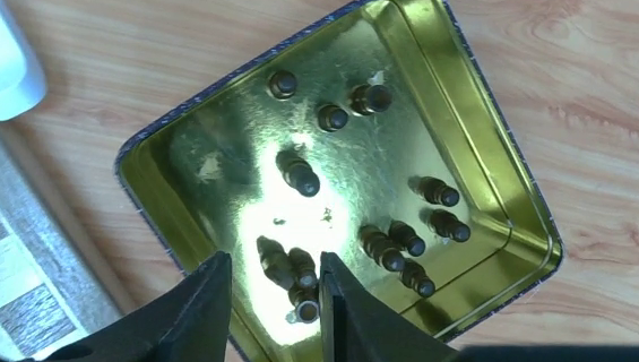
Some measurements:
What's the camera's distance to the spot at pixel column 414, row 345?

It's about 7.8 centimeters away.

Given the spot at pixel column 420, row 112 and the spot at pixel column 492, row 104, return the one closer to the camera.

Should be the spot at pixel column 492, row 104.

which one closer to camera, the spot at pixel column 15, row 78 or the spot at pixel column 283, row 338?

The spot at pixel column 15, row 78 is nearer.

Tell me if the spot at pixel column 580, row 85 is nearer to the camera than 10 centimeters.

no

Along the viewing direction, how far away is the spot at pixel column 337, row 128?

Looks like 25.9 centimeters.

